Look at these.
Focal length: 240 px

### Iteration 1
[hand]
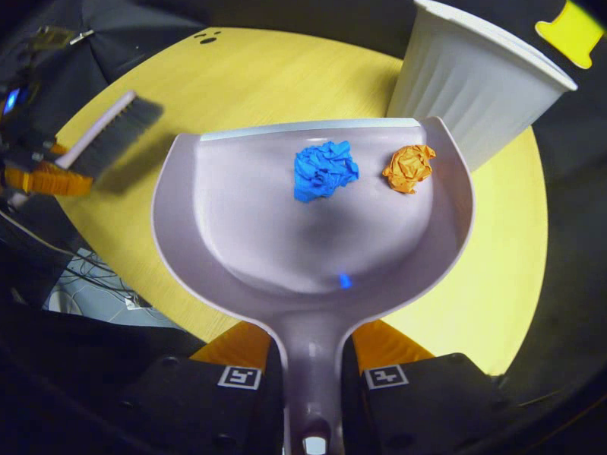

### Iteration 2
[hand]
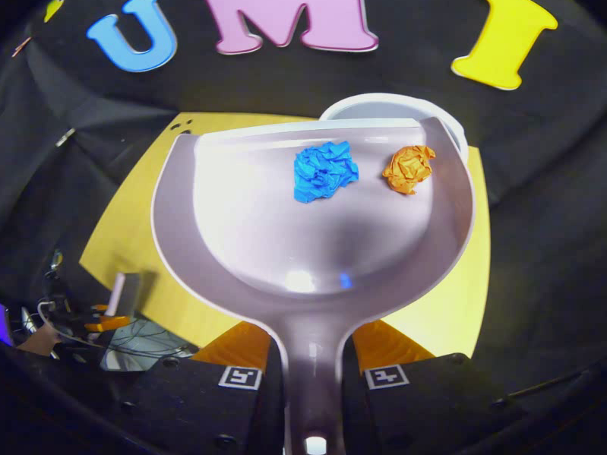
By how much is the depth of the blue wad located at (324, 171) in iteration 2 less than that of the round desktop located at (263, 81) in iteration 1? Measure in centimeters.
15.9 cm
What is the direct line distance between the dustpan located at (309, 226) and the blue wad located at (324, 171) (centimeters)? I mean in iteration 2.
4.4 cm
